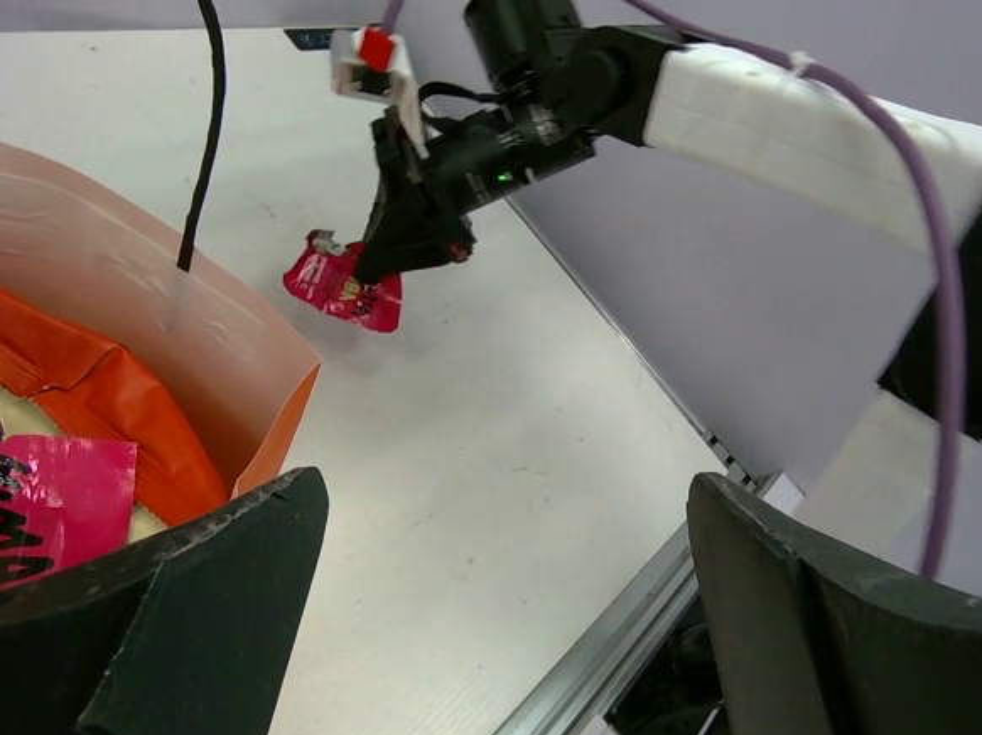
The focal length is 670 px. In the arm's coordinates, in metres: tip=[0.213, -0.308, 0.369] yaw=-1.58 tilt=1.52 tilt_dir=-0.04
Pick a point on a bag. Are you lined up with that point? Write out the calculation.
Bag: at (85, 253)
Spot straight below the gripper: (226, 733)
Gap right in the image ≈ -0.124 m
Gap up in the image ≈ 0.120 m
Image right, in the arm's axes = (cos(yaw), sin(yaw)) = (cos(-1.58), sin(-1.58)) = (-0.009, -1.000)
Image up, in the arm's axes = (-sin(yaw), cos(yaw)) = (1.000, -0.009)
Move = gap right × image right + gap up × image up = -0.124 × (-0.009, -1.000) + 0.120 × (1.000, -0.009) = (0.121, 0.123) m
Target = tip + move = (0.213, -0.308) + (0.121, 0.123) = (0.334, -0.185) m
Length of the move = √(0.121² + 0.123²) = 0.173 m
Lined up (within 0.02 m)? 0.173 ≥ 0.02, so no
